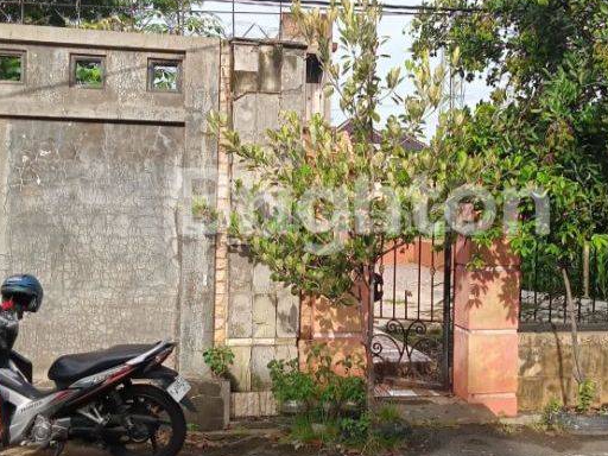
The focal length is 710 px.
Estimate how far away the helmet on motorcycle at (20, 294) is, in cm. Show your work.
Edges: (0, 293), (43, 293)
Physical span ≈ 33.5 cm
Apparent span = 43 − 0 = 43 px
Depth = focal length × physical span / apparent span = 710 × 33.5 / 43 = 553.1 cm
